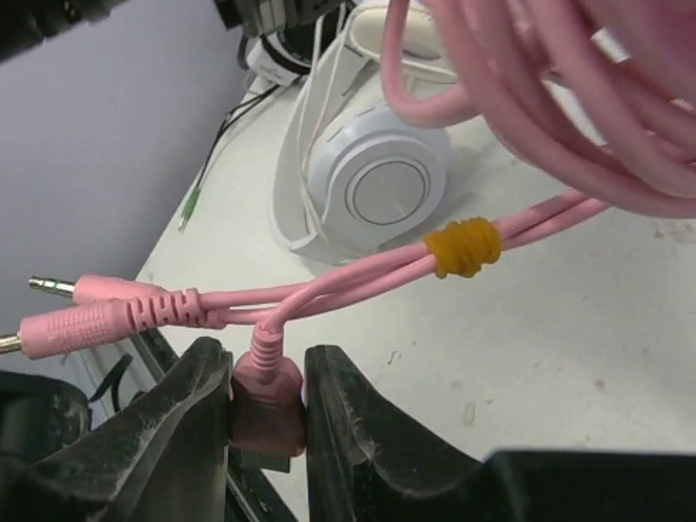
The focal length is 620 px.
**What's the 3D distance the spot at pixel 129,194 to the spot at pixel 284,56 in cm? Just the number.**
24.9

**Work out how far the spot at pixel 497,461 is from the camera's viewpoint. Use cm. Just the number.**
3.6

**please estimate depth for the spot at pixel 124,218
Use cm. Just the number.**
65.5

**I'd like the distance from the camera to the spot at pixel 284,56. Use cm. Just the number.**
51.1

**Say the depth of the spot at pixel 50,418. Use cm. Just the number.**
36.0

